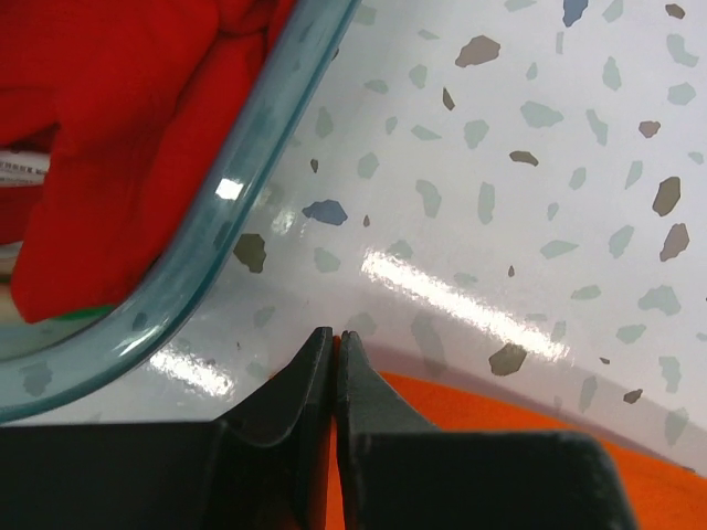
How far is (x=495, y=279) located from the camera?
20.2cm

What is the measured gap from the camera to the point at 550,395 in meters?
0.206

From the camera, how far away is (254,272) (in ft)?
0.635

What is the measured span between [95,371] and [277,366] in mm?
93

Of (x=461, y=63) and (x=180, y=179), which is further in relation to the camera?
(x=461, y=63)

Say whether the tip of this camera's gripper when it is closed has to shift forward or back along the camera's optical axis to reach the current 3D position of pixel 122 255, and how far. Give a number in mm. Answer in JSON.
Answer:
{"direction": "back", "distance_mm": 33}

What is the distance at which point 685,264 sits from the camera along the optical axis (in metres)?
0.209

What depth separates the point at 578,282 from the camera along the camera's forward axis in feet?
0.674

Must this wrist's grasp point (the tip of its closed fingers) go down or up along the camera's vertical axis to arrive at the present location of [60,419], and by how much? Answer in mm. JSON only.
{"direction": "down", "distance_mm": 42}

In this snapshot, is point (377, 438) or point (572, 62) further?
point (572, 62)

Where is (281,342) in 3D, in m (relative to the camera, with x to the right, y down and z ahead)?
(-0.036, 0.034, 0.195)

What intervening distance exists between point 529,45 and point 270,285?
0.165m

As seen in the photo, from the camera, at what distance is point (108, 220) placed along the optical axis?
0.121 m

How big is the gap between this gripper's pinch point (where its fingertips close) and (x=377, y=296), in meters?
0.054

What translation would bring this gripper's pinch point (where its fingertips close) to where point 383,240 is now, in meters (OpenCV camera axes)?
(0.019, -0.037, 0.049)

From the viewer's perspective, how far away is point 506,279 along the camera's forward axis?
203 millimetres

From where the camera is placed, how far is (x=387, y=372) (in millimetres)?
199

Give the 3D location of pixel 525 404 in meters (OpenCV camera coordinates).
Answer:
(0.079, 0.065, 0.205)

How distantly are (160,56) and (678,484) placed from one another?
0.918 ft

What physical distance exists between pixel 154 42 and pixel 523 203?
162 mm

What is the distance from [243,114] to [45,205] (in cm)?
6.3

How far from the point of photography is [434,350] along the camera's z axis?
0.201m

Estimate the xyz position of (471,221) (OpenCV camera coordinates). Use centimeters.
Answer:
(5.1, -2.2, 20.1)

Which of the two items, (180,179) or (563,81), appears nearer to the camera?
(180,179)

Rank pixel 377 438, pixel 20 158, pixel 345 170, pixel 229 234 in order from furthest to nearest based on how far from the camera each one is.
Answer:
pixel 345 170 > pixel 20 158 > pixel 229 234 > pixel 377 438

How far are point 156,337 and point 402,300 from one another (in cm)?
11.4

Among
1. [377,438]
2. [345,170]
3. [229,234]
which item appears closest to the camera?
[377,438]
